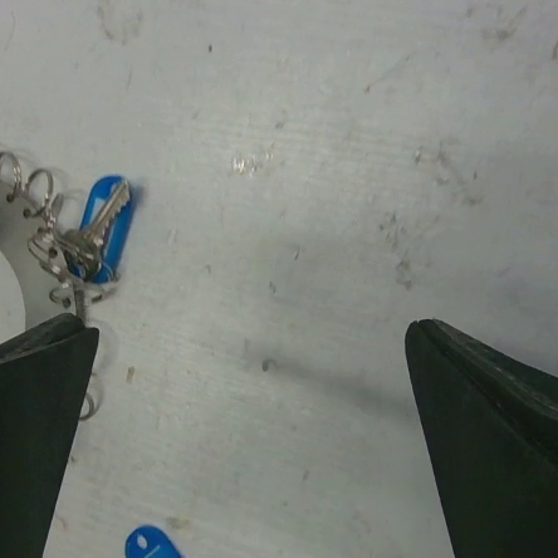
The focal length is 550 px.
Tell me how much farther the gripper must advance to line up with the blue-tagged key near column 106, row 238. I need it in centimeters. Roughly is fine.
8 cm.
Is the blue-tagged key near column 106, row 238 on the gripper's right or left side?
Left.
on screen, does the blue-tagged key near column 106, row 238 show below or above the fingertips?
Above.
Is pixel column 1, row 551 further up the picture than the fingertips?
No.
